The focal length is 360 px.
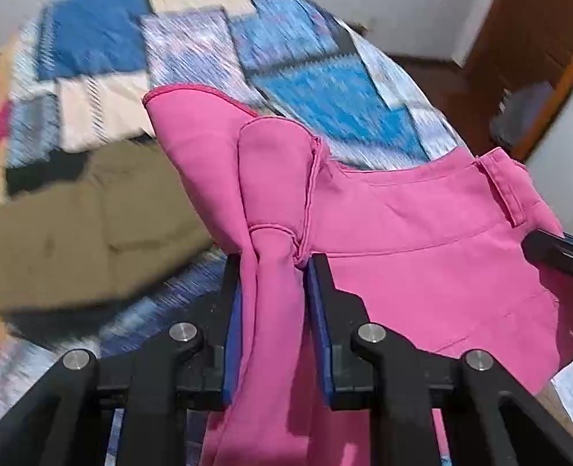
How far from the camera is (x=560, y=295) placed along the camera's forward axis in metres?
0.171

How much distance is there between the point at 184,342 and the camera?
78 millimetres

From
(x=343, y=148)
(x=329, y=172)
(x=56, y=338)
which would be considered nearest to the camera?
(x=329, y=172)

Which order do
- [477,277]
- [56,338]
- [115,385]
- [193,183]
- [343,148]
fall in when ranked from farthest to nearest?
[343,148] → [56,338] → [477,277] → [193,183] → [115,385]

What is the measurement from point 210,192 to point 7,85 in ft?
1.881

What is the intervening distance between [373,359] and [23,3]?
1566mm

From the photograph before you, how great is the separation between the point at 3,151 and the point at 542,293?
602 mm

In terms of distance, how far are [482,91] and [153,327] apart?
7.839 ft

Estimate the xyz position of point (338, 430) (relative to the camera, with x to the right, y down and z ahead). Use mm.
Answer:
(18, 70, 110)

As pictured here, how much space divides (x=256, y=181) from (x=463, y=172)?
5.45 inches

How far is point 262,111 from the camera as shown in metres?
0.452

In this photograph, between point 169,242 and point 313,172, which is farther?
point 169,242

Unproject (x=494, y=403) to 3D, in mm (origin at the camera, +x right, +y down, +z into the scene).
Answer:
(42, 37, 58)

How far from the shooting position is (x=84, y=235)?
338 mm

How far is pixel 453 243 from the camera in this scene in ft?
0.571

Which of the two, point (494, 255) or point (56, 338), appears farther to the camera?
point (56, 338)

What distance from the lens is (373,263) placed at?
0.491ft

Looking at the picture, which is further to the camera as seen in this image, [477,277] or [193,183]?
[477,277]

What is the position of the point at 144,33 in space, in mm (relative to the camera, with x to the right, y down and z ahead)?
(-261, -353, 531)

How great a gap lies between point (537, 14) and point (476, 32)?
50.0cm

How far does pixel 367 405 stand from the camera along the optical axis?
72 mm

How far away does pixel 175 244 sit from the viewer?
1.107 feet

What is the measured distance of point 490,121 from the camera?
167.7 centimetres
